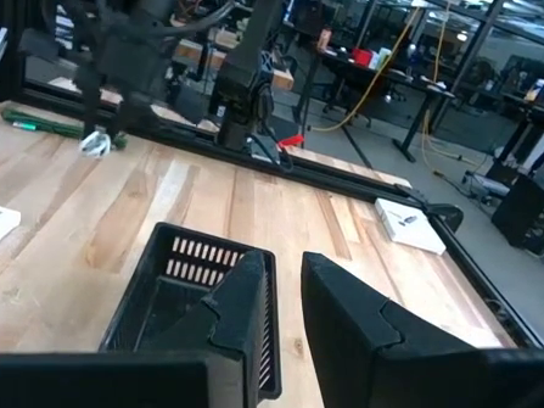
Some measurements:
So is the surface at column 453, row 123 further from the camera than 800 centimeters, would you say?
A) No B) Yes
A
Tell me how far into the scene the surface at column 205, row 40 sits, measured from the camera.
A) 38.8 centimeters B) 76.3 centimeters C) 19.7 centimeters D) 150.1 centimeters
D
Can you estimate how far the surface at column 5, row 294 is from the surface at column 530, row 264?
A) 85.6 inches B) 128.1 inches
B
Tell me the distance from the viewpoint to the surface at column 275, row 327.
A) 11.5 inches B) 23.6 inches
A
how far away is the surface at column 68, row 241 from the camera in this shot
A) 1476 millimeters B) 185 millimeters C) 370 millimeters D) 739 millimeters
C
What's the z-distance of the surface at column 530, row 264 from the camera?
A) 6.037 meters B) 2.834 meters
B
